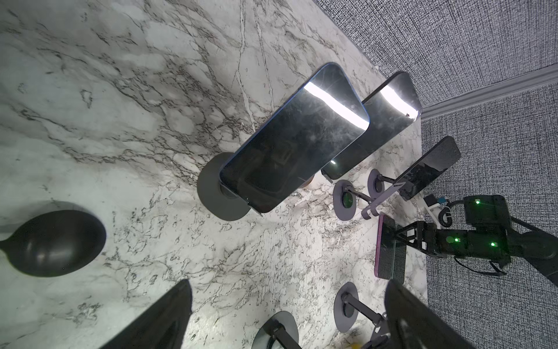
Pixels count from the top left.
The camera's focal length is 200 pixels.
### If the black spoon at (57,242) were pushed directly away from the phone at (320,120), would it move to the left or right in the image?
Left

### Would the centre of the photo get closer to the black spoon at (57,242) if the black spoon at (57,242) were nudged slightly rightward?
Yes

